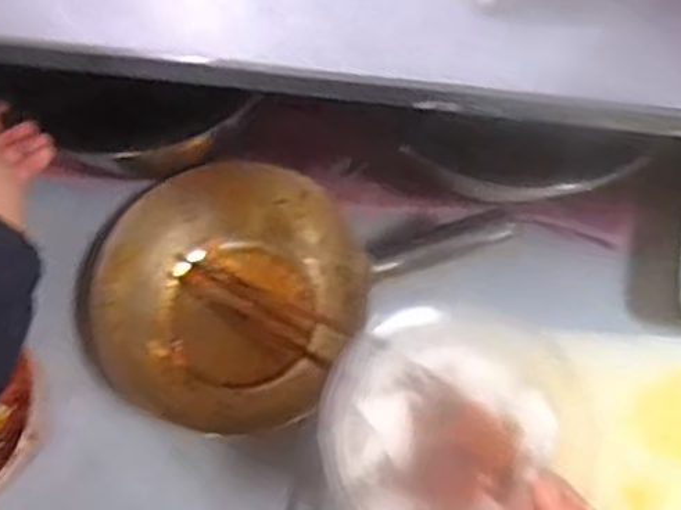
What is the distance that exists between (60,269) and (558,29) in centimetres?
47.1

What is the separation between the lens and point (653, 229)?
0.690m

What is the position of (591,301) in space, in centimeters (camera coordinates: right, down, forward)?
(21.3, 3.9, 69.6)

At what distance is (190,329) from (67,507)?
175 mm

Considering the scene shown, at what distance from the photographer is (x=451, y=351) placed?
46.7cm

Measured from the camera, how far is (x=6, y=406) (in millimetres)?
661

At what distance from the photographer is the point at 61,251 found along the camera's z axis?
0.706 meters

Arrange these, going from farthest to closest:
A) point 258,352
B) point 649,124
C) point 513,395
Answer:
1. point 258,352
2. point 513,395
3. point 649,124

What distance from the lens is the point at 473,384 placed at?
453 millimetres

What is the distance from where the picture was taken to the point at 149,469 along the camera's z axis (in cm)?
66.4

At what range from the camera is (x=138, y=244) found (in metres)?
0.676

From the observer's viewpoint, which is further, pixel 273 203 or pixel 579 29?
pixel 273 203

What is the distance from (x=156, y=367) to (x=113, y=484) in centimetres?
10.1

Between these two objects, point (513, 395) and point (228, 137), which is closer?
point (513, 395)

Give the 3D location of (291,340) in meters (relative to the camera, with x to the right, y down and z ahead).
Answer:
(-0.041, 0.071, 0.671)

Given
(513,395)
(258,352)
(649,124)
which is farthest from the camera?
(258,352)

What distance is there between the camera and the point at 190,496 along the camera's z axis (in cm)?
66.1

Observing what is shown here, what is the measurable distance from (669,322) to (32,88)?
1.870 feet

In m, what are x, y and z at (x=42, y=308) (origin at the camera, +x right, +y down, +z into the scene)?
(-0.254, 0.046, 0.678)

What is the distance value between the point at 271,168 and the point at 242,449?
23.8 centimetres

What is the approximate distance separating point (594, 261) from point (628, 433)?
0.145 metres

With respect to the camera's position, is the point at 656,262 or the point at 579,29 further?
the point at 656,262

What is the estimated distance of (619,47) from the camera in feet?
1.392
